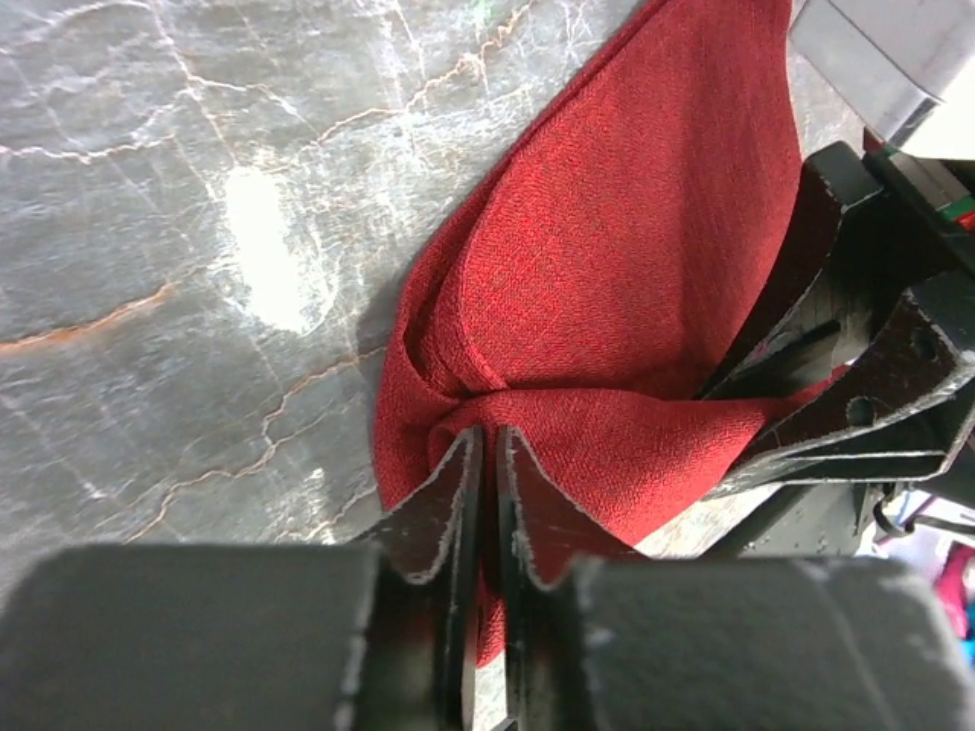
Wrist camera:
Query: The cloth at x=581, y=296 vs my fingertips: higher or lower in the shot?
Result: higher
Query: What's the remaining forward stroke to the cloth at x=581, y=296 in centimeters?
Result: 5.3 cm
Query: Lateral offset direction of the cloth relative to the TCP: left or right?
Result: right
